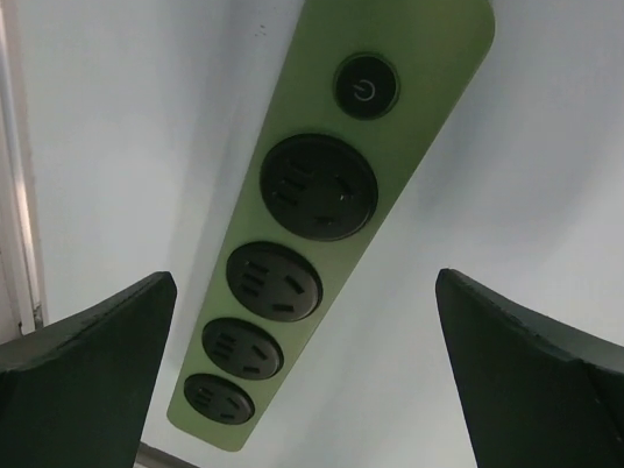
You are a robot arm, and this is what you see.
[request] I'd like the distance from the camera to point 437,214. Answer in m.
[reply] 0.158
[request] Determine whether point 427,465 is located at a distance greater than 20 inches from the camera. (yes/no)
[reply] No
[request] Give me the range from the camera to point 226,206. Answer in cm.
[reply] 18.6
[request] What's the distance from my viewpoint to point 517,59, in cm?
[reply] 12.3
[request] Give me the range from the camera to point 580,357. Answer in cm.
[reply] 7.8
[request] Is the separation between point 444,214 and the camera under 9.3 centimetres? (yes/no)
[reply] No
